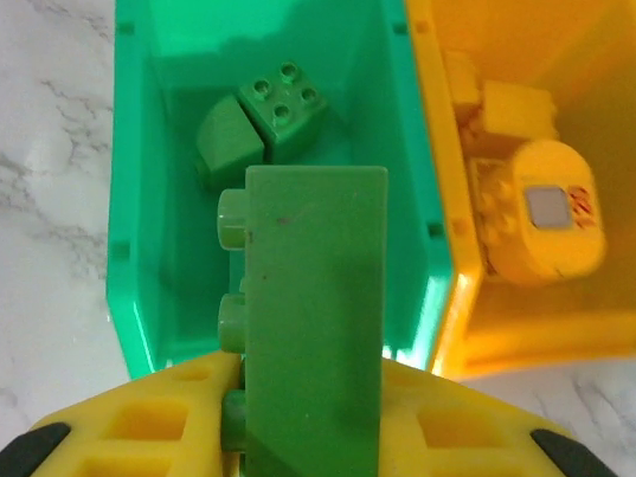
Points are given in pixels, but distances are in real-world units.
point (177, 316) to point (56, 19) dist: 18.8 centimeters
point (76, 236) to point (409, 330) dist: 16.8 centimeters
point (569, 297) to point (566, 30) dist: 14.2 centimeters
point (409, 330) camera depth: 19.1 centimeters
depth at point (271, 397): 7.1 centimeters
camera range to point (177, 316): 22.2 centimeters
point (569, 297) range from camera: 24.3 centimeters
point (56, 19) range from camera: 25.8 centimeters
